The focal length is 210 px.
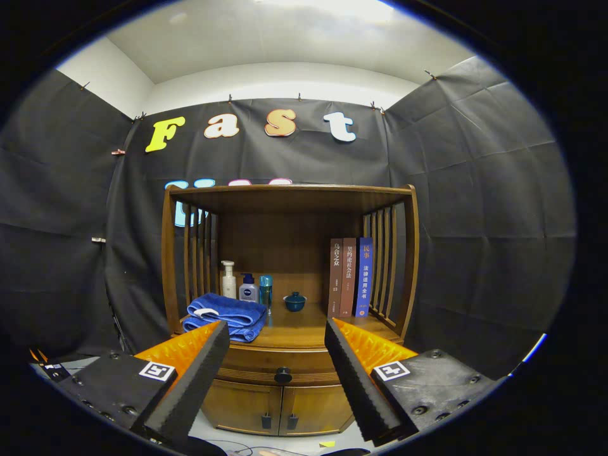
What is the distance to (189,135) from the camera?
1.105 metres

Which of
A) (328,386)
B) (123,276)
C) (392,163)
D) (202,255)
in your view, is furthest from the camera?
(392,163)

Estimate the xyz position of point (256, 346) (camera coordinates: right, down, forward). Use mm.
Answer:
(-95, 291, 369)

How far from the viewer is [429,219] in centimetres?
98.0

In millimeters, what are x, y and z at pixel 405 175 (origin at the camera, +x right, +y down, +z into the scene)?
(656, -390, 1183)

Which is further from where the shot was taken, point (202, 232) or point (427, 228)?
point (427, 228)

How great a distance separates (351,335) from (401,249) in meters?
1.033

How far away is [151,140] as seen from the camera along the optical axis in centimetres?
104.5

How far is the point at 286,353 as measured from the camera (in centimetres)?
34.9

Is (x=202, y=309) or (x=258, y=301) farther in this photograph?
(x=258, y=301)

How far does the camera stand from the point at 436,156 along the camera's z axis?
0.950 metres

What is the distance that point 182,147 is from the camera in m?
1.087

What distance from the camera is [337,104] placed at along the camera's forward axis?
50.55 inches

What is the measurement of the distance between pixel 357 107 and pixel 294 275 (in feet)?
4.766

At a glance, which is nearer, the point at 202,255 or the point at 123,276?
the point at 202,255

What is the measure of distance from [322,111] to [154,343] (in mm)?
2166

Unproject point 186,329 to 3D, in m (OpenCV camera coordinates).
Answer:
(-0.258, 0.264, 0.358)

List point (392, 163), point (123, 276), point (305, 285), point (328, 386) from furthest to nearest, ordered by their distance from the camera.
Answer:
point (392, 163) > point (123, 276) > point (305, 285) > point (328, 386)

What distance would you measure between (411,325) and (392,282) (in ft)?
2.413

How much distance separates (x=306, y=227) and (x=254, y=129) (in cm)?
89.9

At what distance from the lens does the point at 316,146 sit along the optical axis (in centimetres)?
121.4

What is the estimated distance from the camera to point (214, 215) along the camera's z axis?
28.16 inches

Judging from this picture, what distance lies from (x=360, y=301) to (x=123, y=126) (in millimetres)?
1901
